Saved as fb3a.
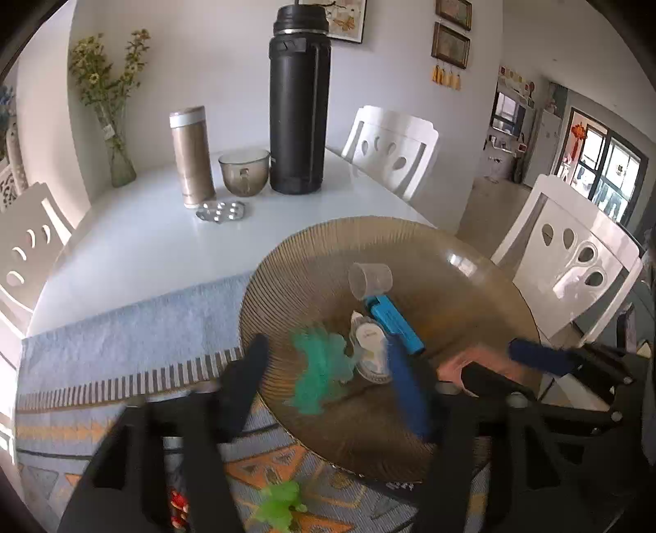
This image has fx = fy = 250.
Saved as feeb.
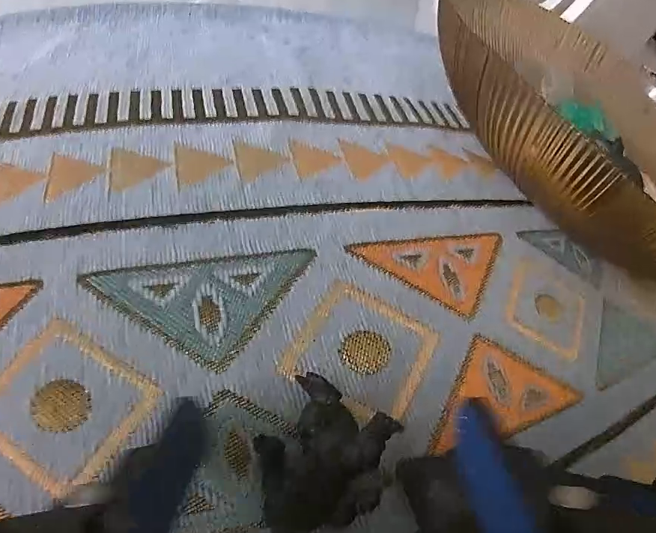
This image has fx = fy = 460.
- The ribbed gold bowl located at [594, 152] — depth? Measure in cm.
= 14.8
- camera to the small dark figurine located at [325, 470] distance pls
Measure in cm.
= 11.0
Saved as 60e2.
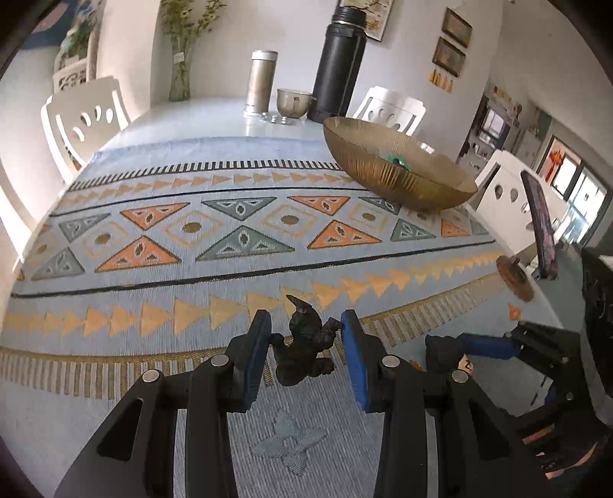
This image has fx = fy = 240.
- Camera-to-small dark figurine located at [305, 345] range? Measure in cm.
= 11.5
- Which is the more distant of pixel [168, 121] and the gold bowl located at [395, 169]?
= pixel [168, 121]
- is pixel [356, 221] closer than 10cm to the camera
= No
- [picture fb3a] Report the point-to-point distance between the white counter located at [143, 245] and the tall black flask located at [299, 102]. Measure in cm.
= 35.3
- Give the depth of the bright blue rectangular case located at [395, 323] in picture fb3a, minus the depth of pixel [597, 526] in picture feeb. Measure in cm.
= 18.4
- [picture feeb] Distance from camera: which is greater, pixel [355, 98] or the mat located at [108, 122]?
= pixel [355, 98]
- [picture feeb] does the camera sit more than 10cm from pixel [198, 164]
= Yes
